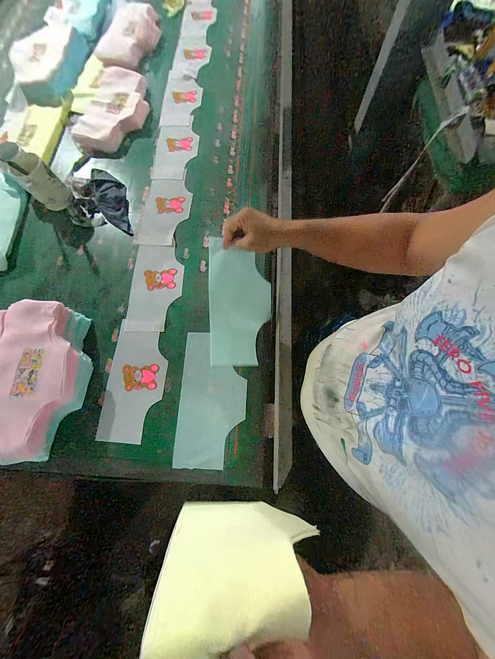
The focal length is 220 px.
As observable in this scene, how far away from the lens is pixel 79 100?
812mm

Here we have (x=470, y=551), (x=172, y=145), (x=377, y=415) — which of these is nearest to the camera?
(x=470, y=551)

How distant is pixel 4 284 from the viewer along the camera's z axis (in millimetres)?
596

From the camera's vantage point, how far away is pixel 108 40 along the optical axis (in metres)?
0.796

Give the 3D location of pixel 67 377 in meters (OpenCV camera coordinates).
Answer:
(-0.390, 0.105, 0.475)

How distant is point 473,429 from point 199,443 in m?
0.455

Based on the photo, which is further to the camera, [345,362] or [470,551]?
[345,362]

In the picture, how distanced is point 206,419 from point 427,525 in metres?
0.405

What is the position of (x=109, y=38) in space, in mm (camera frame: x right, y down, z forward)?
(-498, -1051, 792)

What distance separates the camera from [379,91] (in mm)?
1004

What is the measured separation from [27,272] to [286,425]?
2.660ft

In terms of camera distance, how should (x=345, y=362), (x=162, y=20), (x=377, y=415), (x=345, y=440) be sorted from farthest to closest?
(x=162, y=20), (x=345, y=362), (x=345, y=440), (x=377, y=415)

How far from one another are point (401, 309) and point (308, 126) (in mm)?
1230

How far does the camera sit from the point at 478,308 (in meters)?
0.192

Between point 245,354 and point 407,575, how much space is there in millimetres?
417

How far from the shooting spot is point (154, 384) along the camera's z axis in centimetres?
52.4

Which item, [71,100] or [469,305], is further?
[71,100]

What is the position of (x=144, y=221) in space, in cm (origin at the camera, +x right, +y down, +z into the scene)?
(-30.7, -32.2, 65.4)

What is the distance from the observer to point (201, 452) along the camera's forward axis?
0.478 m

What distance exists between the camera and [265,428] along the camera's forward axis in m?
0.504

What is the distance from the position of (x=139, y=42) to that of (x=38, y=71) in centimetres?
37.6

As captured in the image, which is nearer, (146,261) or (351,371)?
(351,371)

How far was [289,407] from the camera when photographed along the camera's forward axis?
20.51 inches
